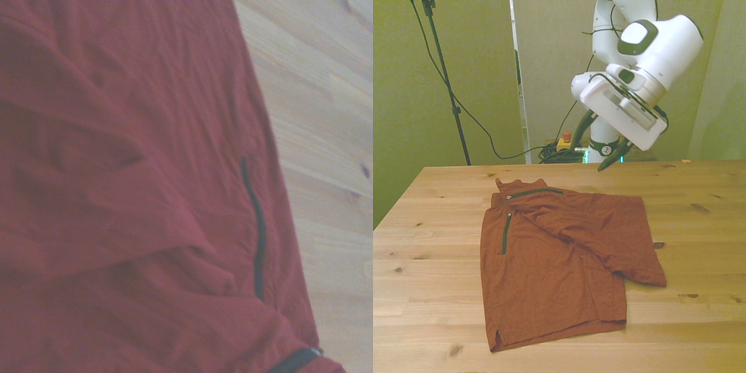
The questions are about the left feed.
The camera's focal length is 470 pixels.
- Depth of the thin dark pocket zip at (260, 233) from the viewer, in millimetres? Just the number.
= 395
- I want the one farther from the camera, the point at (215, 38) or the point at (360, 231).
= point at (360, 231)
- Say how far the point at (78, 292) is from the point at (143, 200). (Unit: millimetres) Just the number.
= 75
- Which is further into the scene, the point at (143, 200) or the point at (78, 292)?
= point at (143, 200)
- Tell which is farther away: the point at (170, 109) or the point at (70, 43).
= point at (170, 109)
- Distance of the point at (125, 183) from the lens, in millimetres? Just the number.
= 299
